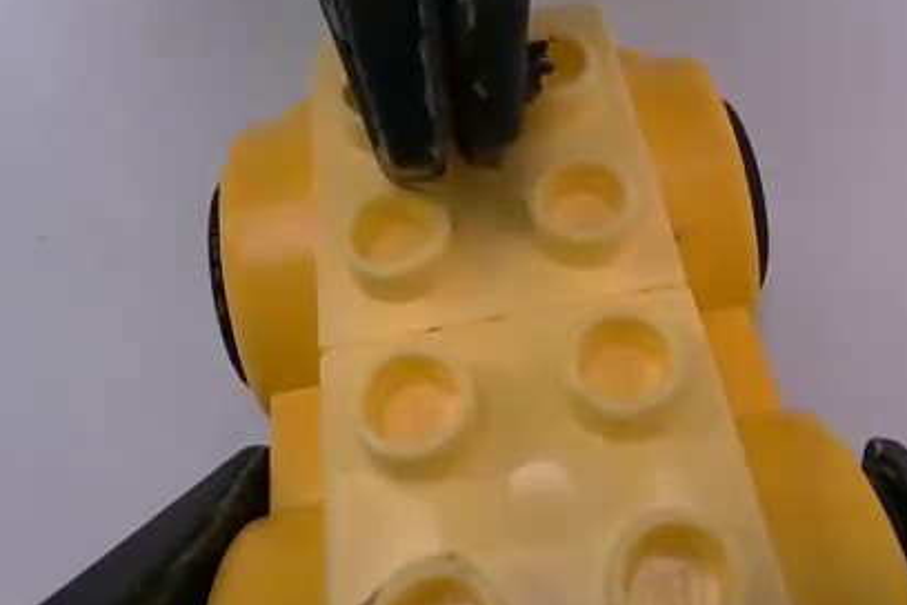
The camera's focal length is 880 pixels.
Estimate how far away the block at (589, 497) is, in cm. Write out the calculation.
True size ~ 3.1 cm
Opposite edges: (324, 505), (751, 493)
Size in the image = sqrt((751 - 324)**2 + (505 - 493)**2) = 427 px
Depth = focal length * true size / size in the image = 880 * 3.1 / 427 = 6.4 cm
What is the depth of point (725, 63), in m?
0.144
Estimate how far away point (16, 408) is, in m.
0.111
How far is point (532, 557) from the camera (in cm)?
6.1
